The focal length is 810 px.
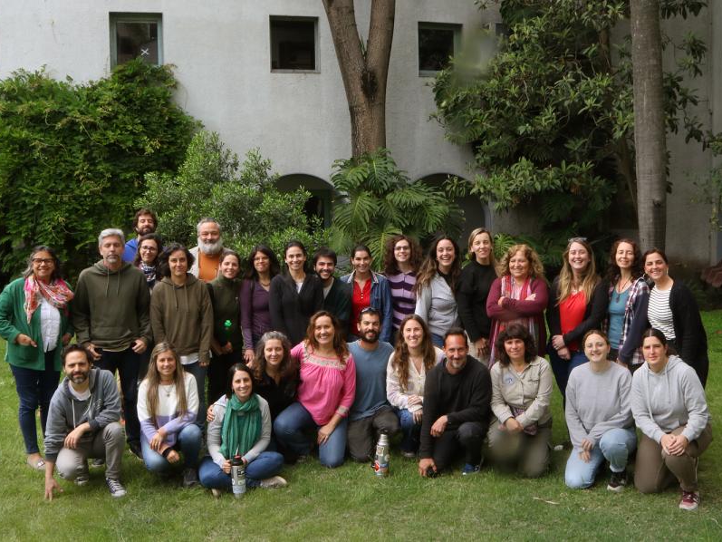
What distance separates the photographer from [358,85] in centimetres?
1258

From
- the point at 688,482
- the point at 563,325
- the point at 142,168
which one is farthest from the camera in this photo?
the point at 142,168

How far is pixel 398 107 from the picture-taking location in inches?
552

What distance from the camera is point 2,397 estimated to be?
8600 millimetres

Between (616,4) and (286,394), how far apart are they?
8463 mm

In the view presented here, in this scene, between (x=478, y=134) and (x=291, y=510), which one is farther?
(x=478, y=134)

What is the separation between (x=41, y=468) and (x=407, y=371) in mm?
2970

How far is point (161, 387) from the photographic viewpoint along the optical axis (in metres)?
6.09

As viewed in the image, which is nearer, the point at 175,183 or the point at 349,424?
the point at 349,424

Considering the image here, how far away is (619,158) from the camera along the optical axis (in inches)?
525

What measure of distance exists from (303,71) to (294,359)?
825 cm

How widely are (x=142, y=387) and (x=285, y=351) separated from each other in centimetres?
111

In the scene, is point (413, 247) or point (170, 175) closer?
point (413, 247)

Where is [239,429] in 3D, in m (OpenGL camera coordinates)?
(-0.91, -1.18, -6.07)

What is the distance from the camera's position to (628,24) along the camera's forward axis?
14.1 meters

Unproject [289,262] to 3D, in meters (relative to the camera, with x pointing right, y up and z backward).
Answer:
(-0.60, 0.07, -6.86)

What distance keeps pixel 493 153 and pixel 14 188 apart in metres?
7.56

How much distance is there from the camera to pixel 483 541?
16.6 feet

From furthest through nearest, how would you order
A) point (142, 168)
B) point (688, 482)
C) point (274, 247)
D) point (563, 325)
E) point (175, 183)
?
point (142, 168) > point (175, 183) > point (274, 247) > point (563, 325) > point (688, 482)

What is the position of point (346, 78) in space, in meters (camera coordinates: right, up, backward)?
(-0.23, 3.00, -12.69)

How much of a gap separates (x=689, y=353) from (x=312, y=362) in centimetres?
285

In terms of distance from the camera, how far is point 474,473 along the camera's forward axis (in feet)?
20.4

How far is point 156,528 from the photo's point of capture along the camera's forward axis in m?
5.26
